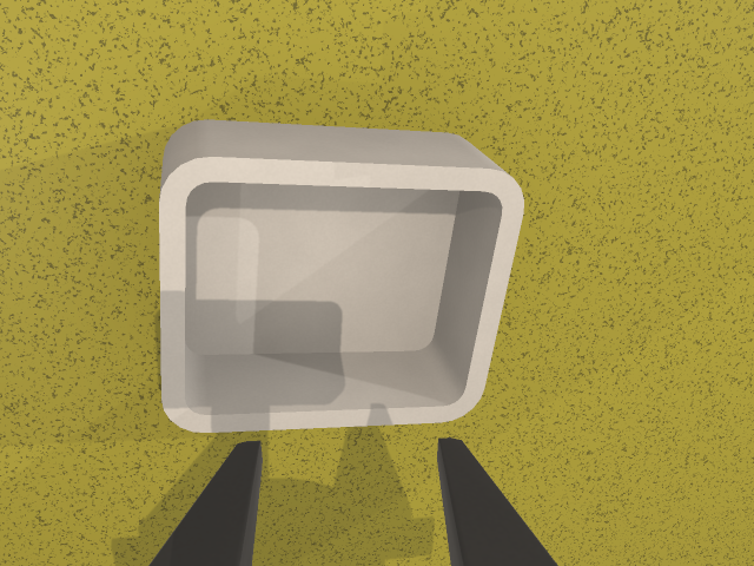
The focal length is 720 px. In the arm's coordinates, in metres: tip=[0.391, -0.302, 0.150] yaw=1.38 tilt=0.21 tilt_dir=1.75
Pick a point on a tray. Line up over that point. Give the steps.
Tray: pixel (329, 275)
Where the gripper would land: (284, 235)
Gap right in the picture ≈ 0.013 m
Gap up in the picture ≈ -0.015 m
Picture right, in the arm's axes = (cos(yaw), sin(yaw)) = (cos(1.38), sin(1.38)) = (0.190, 0.982)
Picture up, in the arm's axes = (-sin(yaw), cos(yaw)) = (-0.982, 0.190)
Move = gap right × picture right + gap up × picture up = 0.013 × (0.190, 0.982) + (-0.015) × (-0.982, 0.190) = (0.017, 0.010) m
Goal = tip + move = (0.391, -0.302) + (0.017, 0.010) = (0.408, -0.292) m
Distance to move = √(0.017² + 0.010²) = 0.01972 m
Lined up before moving (within 0.02 m)? 0.01972 < 0.02, so yes
